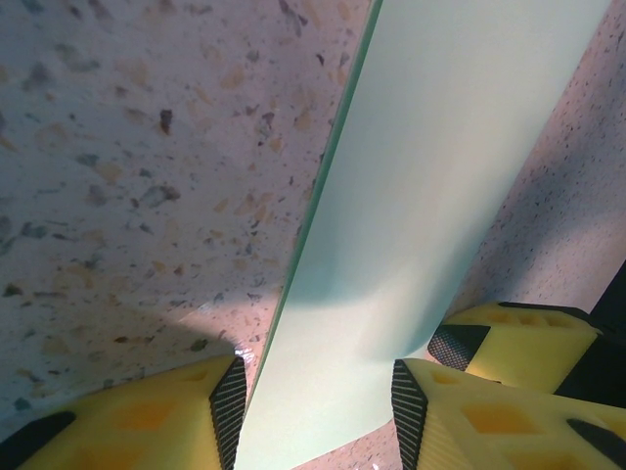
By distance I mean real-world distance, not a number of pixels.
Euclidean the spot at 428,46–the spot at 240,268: 6.3 centimetres
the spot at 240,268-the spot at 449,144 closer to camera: the spot at 240,268
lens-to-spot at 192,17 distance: 5.2 centimetres
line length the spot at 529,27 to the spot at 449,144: 3.8 centimetres
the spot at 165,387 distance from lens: 7.2 centimetres
